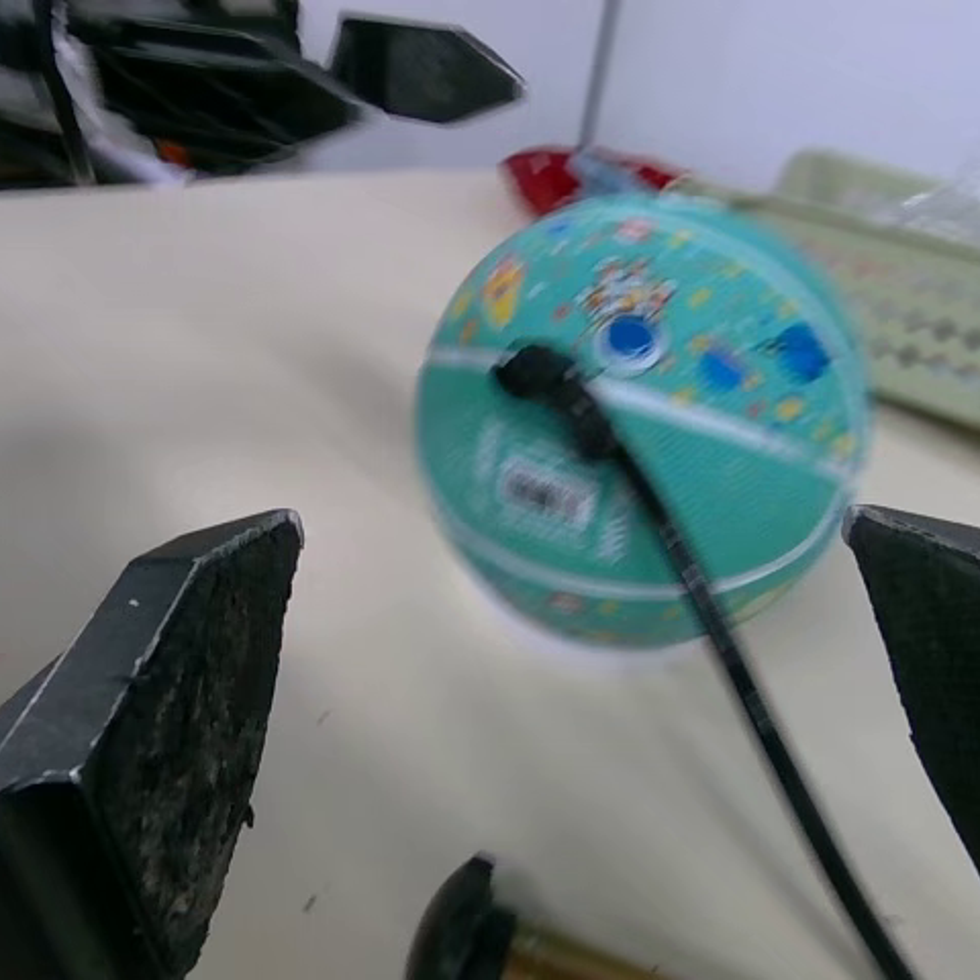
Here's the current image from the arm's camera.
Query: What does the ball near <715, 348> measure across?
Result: Around 15.4 centimeters across.
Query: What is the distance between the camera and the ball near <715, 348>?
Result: Depth: 24.3 centimeters.
